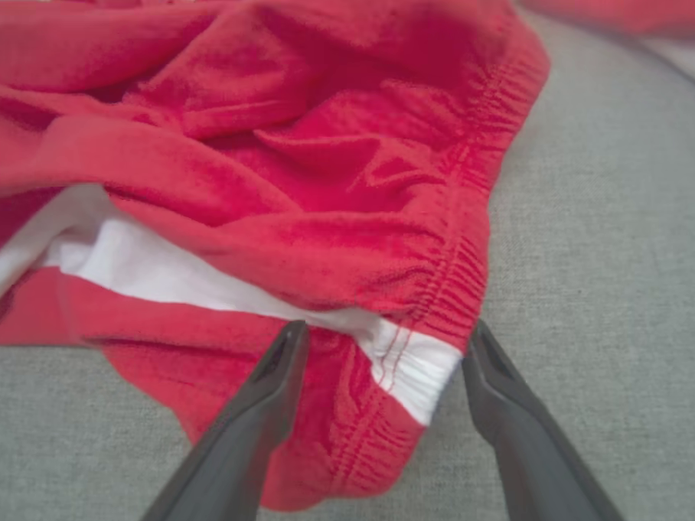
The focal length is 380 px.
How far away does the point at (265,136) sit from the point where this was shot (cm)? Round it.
Looks like 14 cm.

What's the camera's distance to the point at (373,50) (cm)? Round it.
Around 12 cm.

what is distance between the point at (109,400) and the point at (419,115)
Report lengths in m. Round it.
Around 0.14 m.

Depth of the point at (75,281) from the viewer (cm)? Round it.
The camera is 13 cm from the point at (75,281).

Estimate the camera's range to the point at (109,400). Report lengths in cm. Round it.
13 cm or so.

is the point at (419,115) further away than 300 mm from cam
nope

